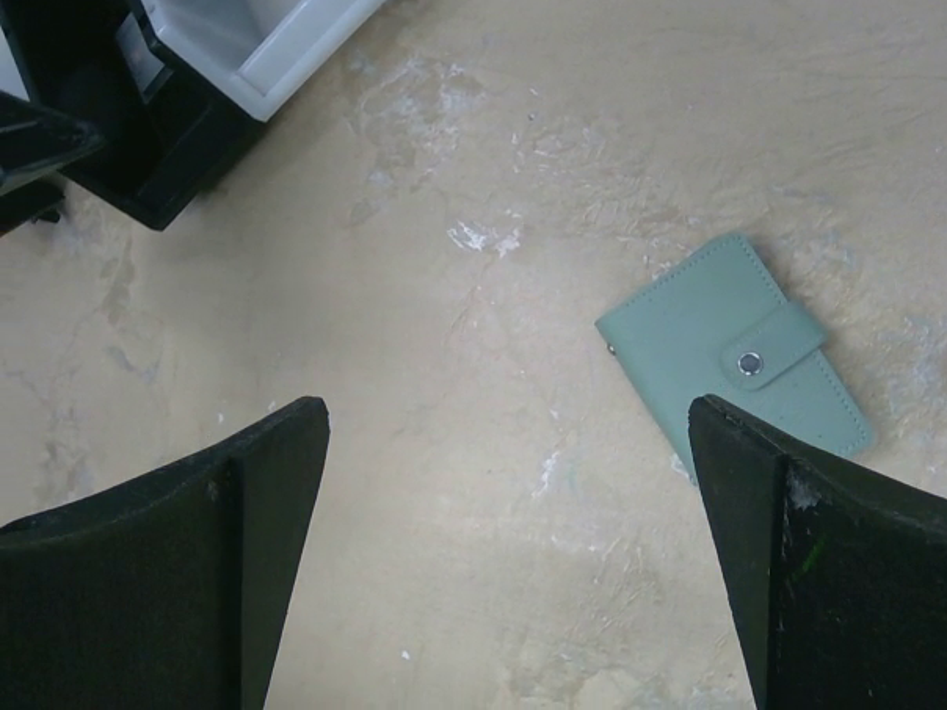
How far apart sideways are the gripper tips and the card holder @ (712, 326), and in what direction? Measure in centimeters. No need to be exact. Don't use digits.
nine centimetres to the right
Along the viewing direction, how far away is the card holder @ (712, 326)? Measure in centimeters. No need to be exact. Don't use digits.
twenty-seven centimetres
